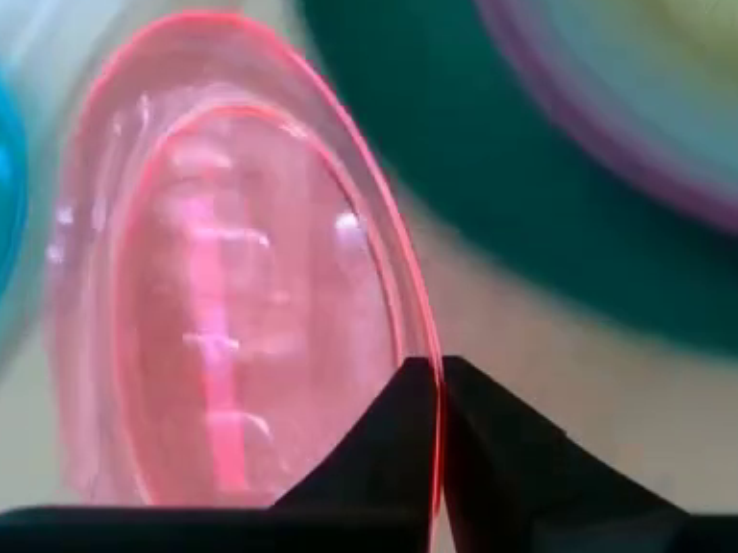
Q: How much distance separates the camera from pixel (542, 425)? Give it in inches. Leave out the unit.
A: 3.0
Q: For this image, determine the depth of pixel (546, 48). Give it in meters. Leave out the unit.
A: 0.180
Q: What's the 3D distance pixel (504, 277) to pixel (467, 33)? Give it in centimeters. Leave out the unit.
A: 7.4
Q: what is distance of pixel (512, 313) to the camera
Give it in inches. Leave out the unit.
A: 7.5
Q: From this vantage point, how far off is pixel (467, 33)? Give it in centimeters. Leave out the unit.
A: 18.6
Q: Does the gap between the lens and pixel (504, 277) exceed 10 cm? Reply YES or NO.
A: YES
